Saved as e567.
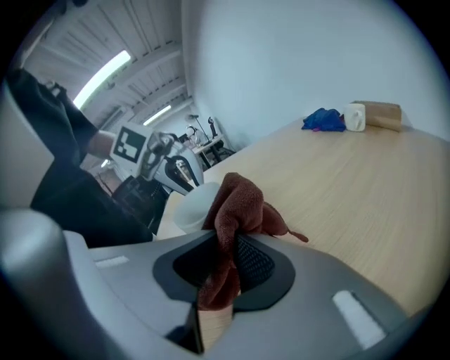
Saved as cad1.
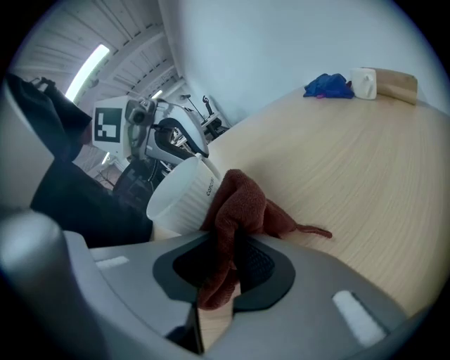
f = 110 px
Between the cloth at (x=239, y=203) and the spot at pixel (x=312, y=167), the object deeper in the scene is the spot at pixel (x=312, y=167).
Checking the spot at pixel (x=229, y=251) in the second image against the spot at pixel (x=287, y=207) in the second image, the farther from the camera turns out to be the spot at pixel (x=287, y=207) in the second image.
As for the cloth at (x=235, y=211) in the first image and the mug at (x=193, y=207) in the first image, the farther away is the mug.
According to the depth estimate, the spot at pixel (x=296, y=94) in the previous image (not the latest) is 54 cm from the camera.
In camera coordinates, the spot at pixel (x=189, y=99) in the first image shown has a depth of 358 cm.
